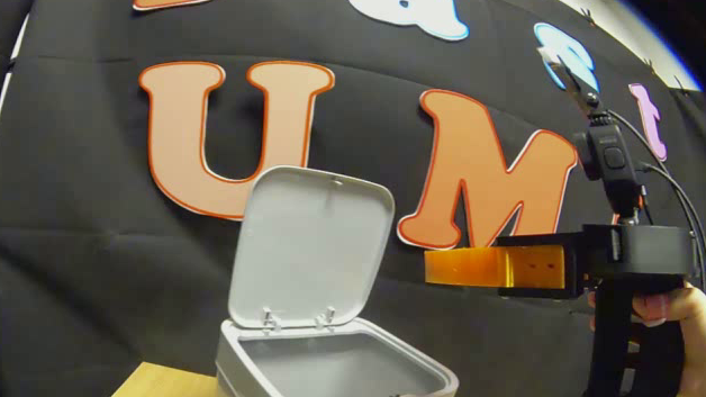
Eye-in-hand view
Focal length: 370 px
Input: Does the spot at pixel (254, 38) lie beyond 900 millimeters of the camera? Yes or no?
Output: no
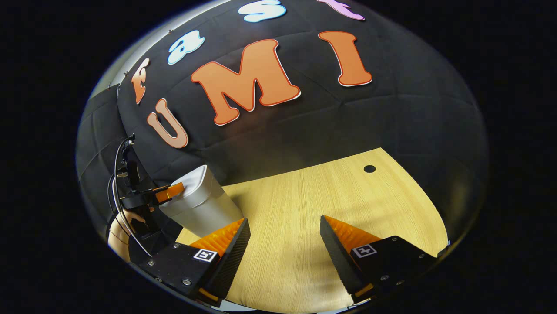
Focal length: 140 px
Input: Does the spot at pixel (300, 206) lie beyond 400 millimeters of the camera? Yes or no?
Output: yes
